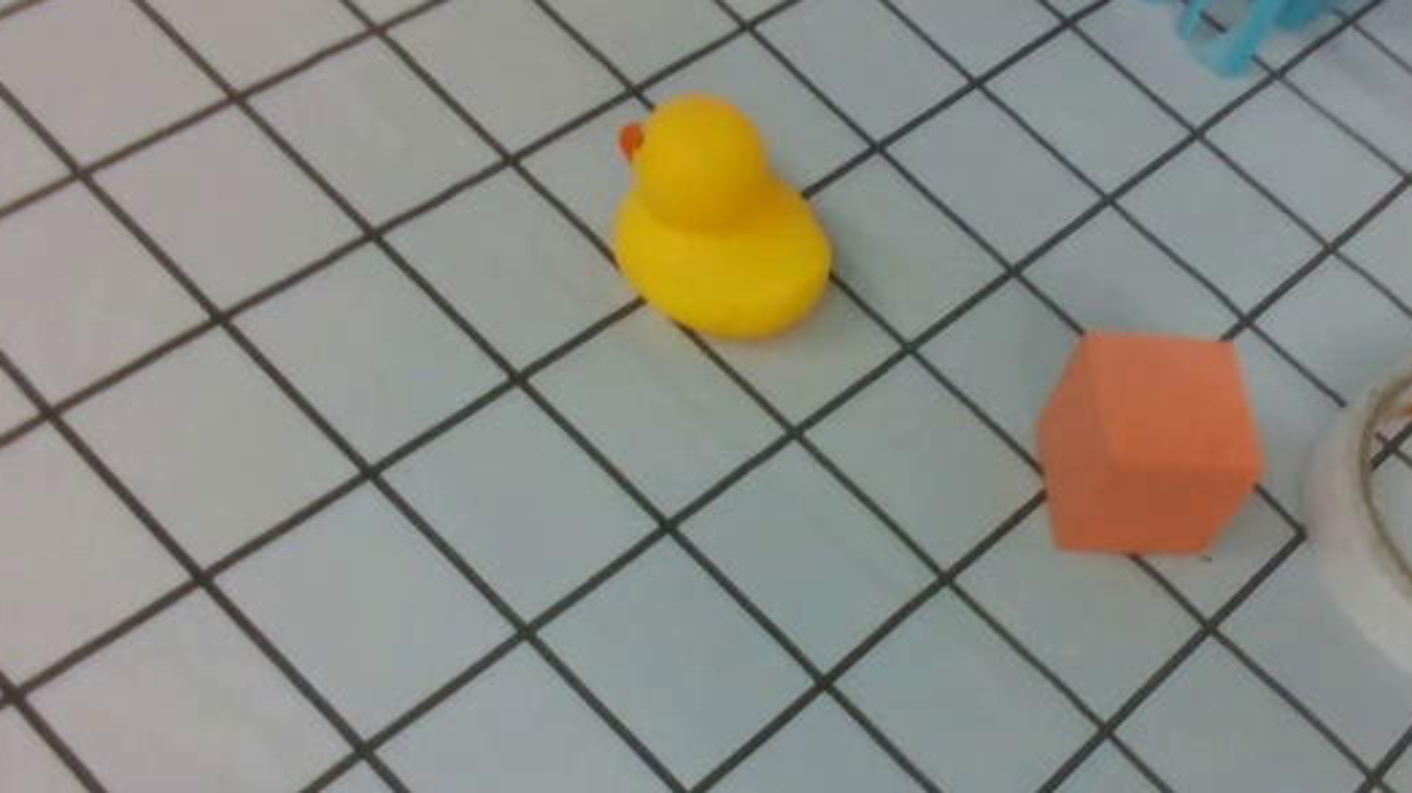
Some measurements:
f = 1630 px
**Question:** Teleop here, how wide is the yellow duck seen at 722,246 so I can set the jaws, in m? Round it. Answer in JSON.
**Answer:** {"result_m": 0.04}

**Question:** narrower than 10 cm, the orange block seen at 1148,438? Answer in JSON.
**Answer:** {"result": true}

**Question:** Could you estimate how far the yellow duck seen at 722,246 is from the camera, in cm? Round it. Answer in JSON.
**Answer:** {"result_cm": 37}

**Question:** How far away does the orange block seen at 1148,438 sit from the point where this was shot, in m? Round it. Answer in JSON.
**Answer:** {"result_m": 0.35}

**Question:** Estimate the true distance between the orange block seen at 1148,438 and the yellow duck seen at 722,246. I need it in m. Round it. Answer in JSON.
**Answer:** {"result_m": 0.10}

